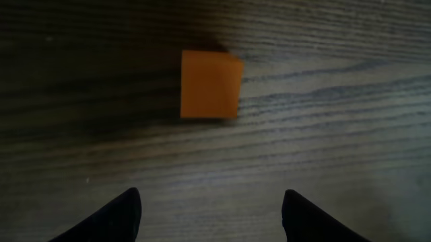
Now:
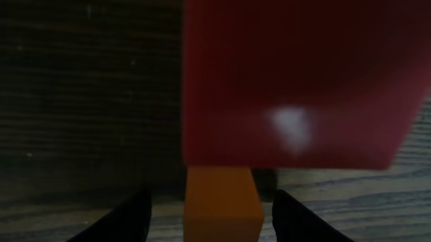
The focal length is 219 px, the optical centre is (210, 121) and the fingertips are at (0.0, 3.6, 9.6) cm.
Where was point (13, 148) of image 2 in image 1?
[35, 31]
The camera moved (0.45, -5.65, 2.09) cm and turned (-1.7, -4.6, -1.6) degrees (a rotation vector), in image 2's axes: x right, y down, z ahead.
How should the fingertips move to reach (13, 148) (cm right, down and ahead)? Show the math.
Same point in image 1: (35, 31)
Lens distortion: small
Corrected for the turn = (35, 31) rotated by (1.7, 4.6, 1.6) degrees = (63, 24)
Shift in y = 24 - 148 = -124 px
Pixels from centre = 24 - 121 = -97 px
Depth = (focal length * move down - pixels from centre * move ahead) / shift = (219 * (-5.65) - (-97) * 2.09) / (-124) = (-1237.35 - (-202.73)) / (-124) = -1034.62 / (-124) = 8.3 cm
Right of the camera = (x - centre x) * depth / focal length = (13 - 210) * 8.3 / 219 = -7.5 cm
Down from the camera = (y - centre y) * depth / focal length = (148 - 121) * 8.3 / 219 = 1.0 cm
Offset = (right, down, depth) - fingertips = (-7.5, 1.0, 8.3) - (0.0, 3.6, 9.6) = (-7.5, -2.6, -1.3) cm
Between the fingers? no
